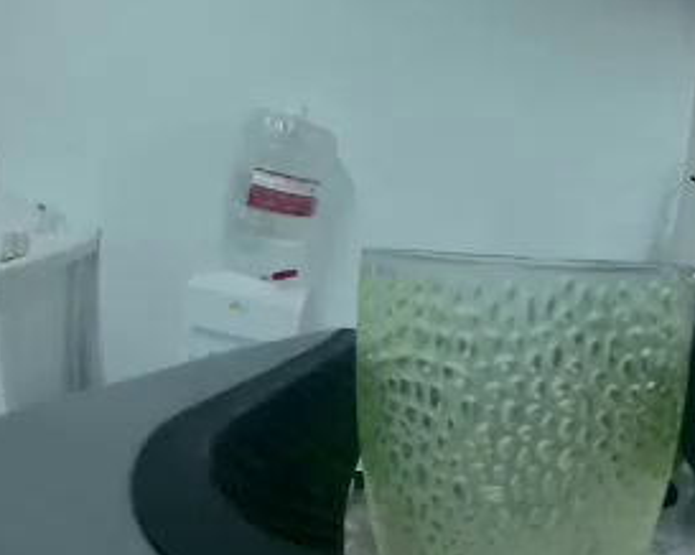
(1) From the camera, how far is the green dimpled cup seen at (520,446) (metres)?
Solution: 0.089 meters.
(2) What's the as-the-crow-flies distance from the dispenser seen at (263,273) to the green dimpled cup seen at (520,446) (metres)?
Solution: 1.066 meters.
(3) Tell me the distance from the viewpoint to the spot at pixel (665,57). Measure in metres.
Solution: 1.127 meters.
